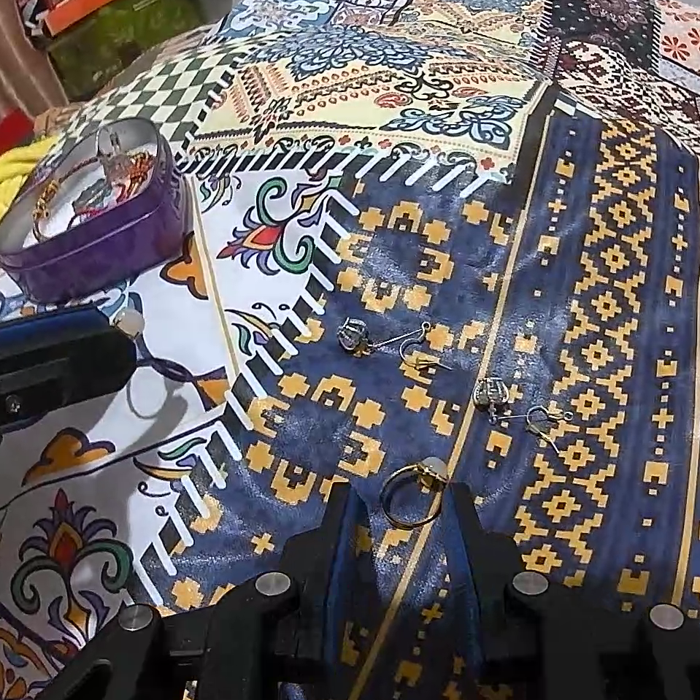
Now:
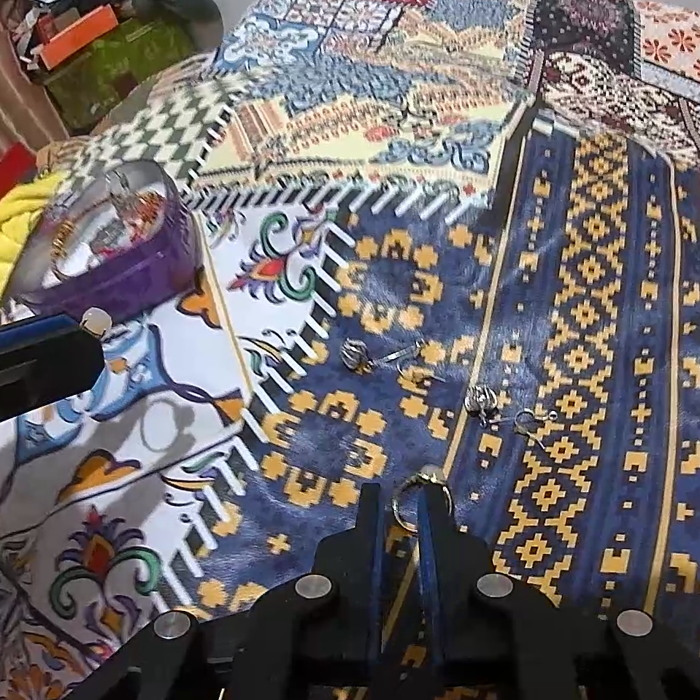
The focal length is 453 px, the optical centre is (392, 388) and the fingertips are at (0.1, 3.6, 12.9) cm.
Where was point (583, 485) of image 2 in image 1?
[600, 499]
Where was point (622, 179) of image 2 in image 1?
[650, 167]
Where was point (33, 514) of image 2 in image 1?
out of view
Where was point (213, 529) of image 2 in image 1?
[191, 524]
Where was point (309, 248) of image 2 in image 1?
[309, 216]
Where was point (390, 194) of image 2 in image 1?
[400, 163]
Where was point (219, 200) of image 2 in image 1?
[214, 163]
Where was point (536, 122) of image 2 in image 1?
[558, 102]
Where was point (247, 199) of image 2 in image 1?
[245, 163]
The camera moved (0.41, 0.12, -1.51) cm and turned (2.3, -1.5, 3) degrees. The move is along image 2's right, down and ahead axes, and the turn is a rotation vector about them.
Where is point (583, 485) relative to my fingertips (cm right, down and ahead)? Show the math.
Match in image 1: (600, 499)
Lens distortion: too large to triangulate
Depth by eye: about 12.1 cm
Right of the camera: about 5.6 cm
Down from the camera: about 2.8 cm
From the fingertips = (right, down, depth) - fingertips = (5.6, 2.8, 12.1) - (0.1, 3.6, 12.9) = (5.5, -0.8, -0.8) cm
Is that point where the fingertips would close? no
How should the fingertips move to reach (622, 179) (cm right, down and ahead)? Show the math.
Match in image 1: (650, 167)
Lens distortion: too large to triangulate
Depth by eye: about 15.6 cm
Right of the camera: about 9.6 cm
Down from the camera: about -8.7 cm
From the fingertips = (right, down, depth) - fingertips = (9.6, -8.7, 15.6) - (0.1, 3.6, 12.9) = (9.5, -12.3, 2.7) cm
Is that point where the fingertips would close? no
